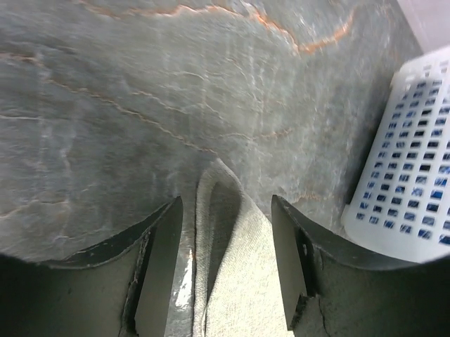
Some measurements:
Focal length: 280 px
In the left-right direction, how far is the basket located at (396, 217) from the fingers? Right by 0.138m.
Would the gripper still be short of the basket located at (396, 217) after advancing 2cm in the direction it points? Yes.
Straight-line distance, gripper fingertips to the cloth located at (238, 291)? About 0.078m.
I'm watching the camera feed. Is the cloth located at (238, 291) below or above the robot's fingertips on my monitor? Below.
